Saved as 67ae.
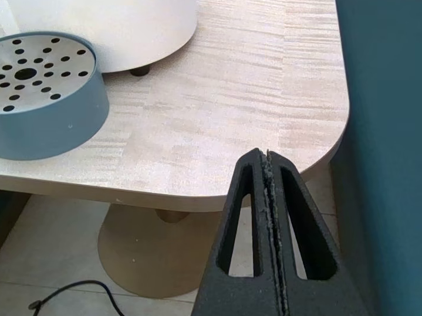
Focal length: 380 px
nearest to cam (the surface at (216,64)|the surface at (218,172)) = surface at (218,172)
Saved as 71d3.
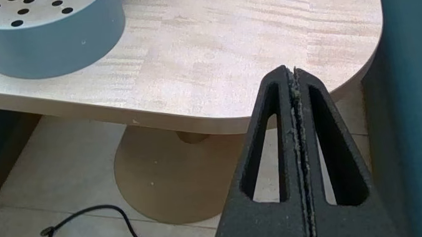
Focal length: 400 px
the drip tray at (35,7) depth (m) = 0.308
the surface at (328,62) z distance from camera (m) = 0.324
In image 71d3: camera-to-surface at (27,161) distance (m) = 1.175
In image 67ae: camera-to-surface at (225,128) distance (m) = 0.350
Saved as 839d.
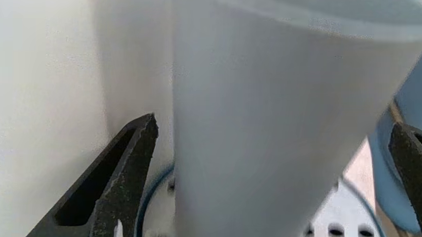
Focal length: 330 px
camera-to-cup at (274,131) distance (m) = 0.096
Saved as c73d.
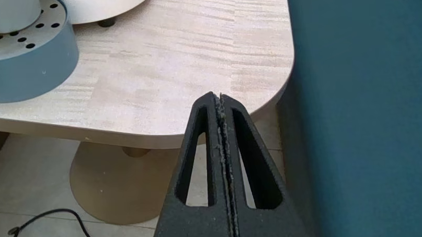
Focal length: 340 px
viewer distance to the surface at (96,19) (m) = 0.366
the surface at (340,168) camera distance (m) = 0.668
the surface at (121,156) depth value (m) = 1.119
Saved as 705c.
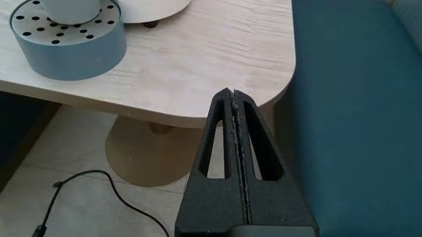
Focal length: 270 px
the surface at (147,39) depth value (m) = 0.371
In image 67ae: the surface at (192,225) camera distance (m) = 1.120
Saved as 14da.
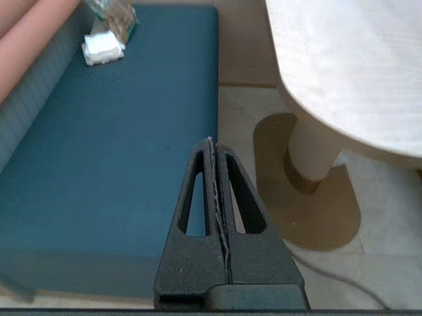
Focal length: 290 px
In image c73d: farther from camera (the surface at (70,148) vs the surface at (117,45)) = surface at (70,148)
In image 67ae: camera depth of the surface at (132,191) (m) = 0.301
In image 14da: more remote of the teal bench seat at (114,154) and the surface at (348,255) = surface at (348,255)
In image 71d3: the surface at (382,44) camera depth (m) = 0.816
